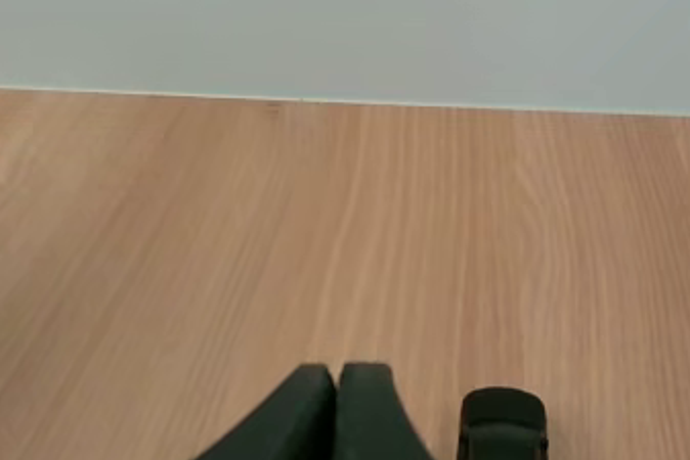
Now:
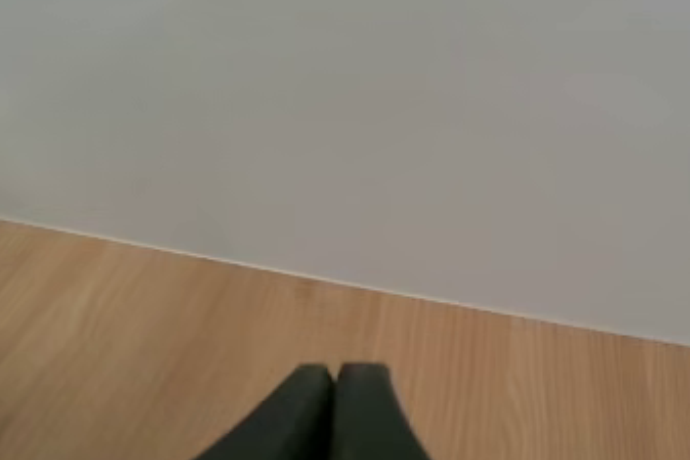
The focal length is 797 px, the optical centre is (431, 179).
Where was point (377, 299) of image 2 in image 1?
[357, 111]
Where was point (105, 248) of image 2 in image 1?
[36, 98]
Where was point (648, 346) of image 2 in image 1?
[675, 122]
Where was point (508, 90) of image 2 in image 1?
out of view
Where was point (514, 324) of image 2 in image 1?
[518, 117]
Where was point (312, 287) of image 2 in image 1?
[279, 108]
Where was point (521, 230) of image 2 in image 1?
out of view
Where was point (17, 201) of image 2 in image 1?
out of view
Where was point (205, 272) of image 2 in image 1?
[154, 108]
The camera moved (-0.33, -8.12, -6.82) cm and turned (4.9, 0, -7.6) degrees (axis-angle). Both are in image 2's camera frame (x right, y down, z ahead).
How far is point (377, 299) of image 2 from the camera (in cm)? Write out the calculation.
In image 1: (357, 111)
Lens distortion: small
Corrected for the turn = (357, 111) rotated by (-4.9, 0, 7.6) degrees = (362, 170)
Disparity in y = 170 - 299 = -129 px
Pixels from centre = 170 - 179 = -9 px
Depth = (focal length · move down - pixels from centre · move ahead) / disparity = (797 · (-8.12) - (-9) · (-6.82)) / (-129) = (-6471.64 - 61.38) / (-129) = -6533.02 / (-129) = 50.6 cm
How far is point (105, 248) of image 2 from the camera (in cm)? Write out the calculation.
In image 1: (36, 98)
Lens distortion: small
Corrected for the turn = (36, 98) rotated by (-4.9, 0, 7.6) degrees = (49, 115)
Disparity in y = 115 - 248 = -133 px
Pixels from centre = 115 - 179 = -64 px
Depth = (focal length · move down - pixels from centre · move ahead) / disparity = (797 · (-8.12) - (-64) · (-6.82)) / (-133) = (-6471.64 - 436.48) / (-133) = -6908.12 / (-133) = 51.9 cm
